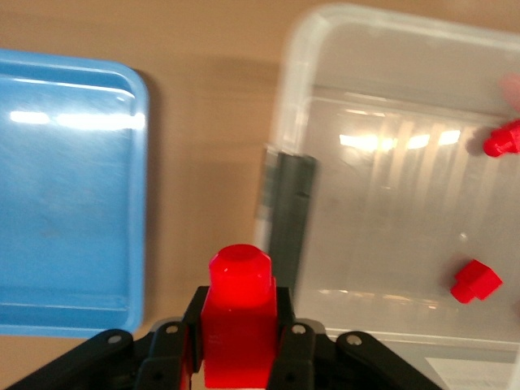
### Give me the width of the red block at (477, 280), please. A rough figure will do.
6 centimeters.

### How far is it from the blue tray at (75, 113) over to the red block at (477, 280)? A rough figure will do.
54 centimeters.

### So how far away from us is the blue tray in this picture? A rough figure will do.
36 centimeters.

